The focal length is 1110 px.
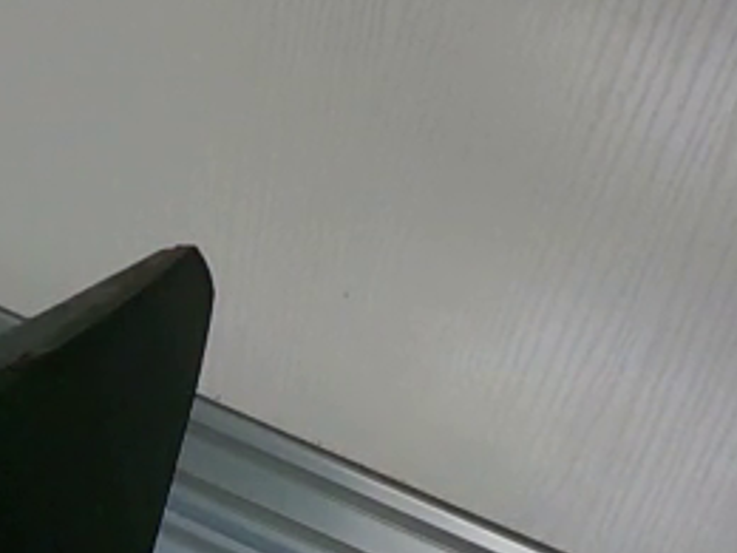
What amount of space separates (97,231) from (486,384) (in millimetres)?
160

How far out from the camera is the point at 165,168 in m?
0.415

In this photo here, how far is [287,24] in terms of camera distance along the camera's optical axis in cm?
36.5

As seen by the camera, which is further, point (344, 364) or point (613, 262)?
point (344, 364)

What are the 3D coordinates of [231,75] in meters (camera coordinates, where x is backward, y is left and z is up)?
(-0.384, 0.047, 0.069)

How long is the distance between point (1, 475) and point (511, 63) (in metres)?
0.265

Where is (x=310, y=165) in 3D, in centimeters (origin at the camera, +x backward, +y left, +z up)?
(-39.0, 2.0, 3.9)

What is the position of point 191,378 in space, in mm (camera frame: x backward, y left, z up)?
(-149, 22, -13)

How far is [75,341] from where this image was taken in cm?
11.4

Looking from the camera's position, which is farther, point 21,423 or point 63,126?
point 63,126

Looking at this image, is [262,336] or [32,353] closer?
[32,353]

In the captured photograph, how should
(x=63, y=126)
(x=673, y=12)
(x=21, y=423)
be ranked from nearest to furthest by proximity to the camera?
(x=21, y=423)
(x=673, y=12)
(x=63, y=126)

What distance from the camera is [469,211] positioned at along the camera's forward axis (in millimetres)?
375

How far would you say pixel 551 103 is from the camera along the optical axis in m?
0.343

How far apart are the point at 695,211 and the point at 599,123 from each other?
42 millimetres

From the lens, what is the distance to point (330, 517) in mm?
472

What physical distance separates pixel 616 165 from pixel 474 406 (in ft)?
0.381

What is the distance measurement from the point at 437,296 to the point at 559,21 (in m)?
0.114

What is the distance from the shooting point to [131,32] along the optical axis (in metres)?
0.390

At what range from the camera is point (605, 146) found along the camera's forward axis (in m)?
0.343

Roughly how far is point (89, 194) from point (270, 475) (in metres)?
0.135

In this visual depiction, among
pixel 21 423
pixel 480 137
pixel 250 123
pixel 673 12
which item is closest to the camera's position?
pixel 21 423

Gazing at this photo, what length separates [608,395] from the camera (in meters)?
0.392
